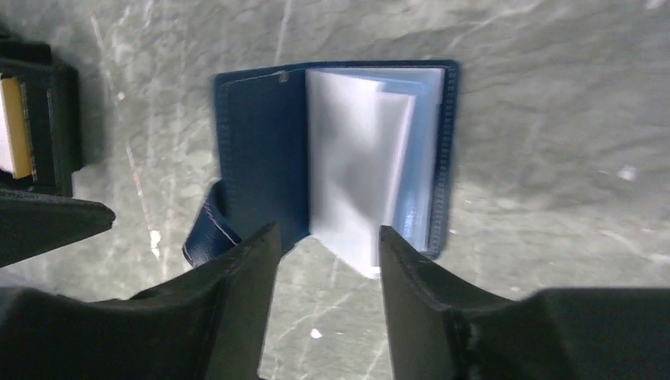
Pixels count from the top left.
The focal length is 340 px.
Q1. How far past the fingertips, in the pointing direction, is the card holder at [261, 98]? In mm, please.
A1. 39 millimeters

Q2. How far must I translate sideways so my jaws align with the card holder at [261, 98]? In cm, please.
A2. 2.8 centimeters left

